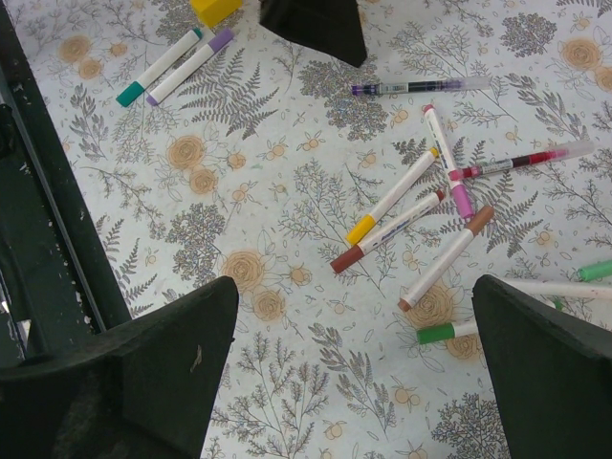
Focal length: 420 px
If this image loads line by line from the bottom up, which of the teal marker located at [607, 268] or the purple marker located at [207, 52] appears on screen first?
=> The teal marker
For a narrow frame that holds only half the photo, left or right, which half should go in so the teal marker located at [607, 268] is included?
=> Right
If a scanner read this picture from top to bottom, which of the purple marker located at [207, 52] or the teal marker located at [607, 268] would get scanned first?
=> The purple marker
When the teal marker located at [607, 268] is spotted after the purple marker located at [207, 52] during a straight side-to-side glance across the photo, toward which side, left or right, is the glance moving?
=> Right
